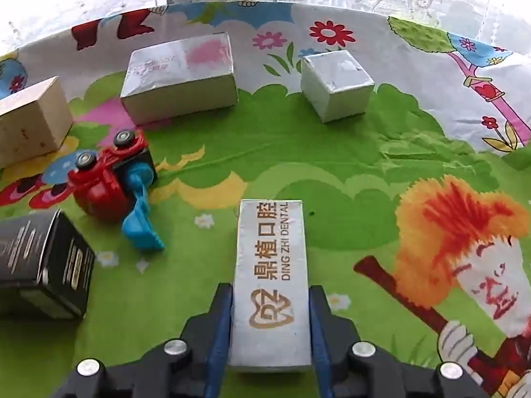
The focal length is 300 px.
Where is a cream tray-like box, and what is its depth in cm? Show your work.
Pixel: (271, 310)
Edges: (233, 284), (307, 286)
Apparent size = √((307 - 233)² + (286 - 284)²) = 74 px
Physical size ≈ 2.9 cm
Depth = focal length × physical size / apparent size = 300 × 2.9 / 74 = 11.8 cm
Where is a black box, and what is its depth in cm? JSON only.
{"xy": [30, 266], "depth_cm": 9.0}
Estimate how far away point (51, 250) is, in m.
0.096
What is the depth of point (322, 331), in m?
0.089
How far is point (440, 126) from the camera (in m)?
0.211
